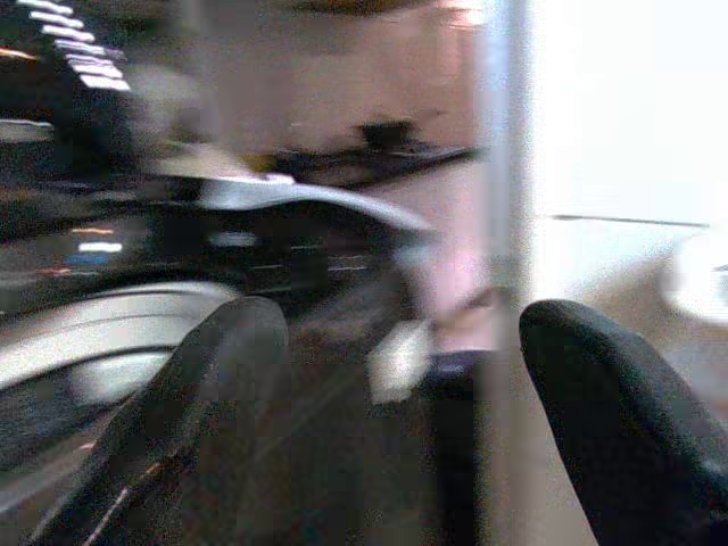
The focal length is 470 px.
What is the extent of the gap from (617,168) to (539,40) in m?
0.108

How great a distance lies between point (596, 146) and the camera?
336 mm

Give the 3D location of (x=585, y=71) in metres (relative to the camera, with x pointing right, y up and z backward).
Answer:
(0.151, 0.145, -0.324)

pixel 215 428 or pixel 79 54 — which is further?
pixel 79 54

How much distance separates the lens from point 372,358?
1.078 feet

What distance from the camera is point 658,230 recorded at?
1.080 feet

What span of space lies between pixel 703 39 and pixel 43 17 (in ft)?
1.766

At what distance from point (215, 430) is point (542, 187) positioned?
350mm

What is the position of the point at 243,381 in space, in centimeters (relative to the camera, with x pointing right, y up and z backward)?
(-2.2, -1.8, -7.9)

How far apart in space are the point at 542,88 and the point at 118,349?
0.571 m

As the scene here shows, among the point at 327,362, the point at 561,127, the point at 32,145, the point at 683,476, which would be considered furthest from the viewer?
the point at 32,145

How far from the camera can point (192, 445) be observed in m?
0.061

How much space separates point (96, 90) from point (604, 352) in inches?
21.71

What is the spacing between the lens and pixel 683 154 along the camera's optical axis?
12.08 inches

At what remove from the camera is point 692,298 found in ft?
0.761

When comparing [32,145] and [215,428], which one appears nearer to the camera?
[215,428]

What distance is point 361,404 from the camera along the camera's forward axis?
0.324 metres

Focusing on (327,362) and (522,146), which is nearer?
(327,362)

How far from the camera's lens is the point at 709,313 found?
0.729 feet

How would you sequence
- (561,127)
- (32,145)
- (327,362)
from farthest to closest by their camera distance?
(32,145)
(561,127)
(327,362)

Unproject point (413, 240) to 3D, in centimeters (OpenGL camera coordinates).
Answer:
(3.3, 2.7, -36.7)

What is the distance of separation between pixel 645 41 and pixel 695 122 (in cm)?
6.2

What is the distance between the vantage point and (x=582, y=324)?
8.0cm
